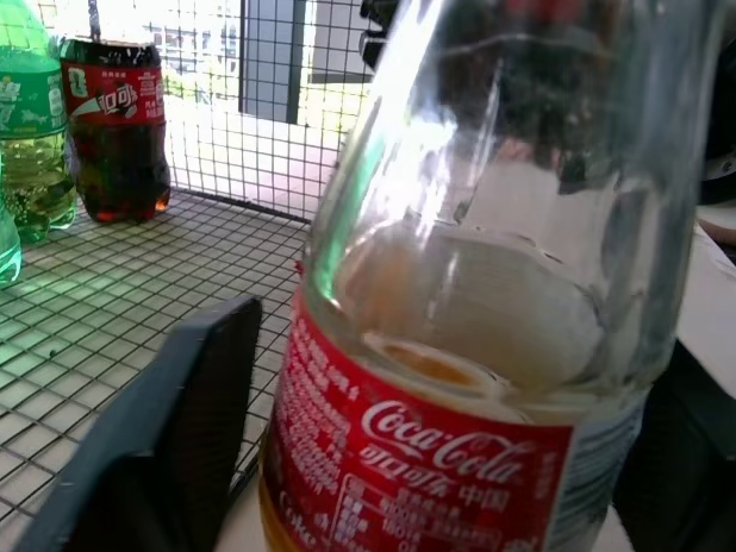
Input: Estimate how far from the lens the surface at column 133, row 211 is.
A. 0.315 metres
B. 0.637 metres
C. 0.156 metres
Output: A
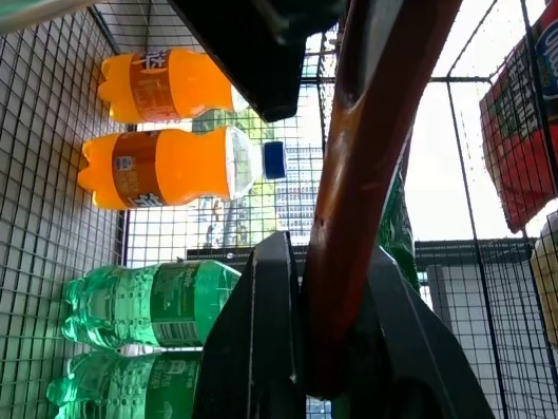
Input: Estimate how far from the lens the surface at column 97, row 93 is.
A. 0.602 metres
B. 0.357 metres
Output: B
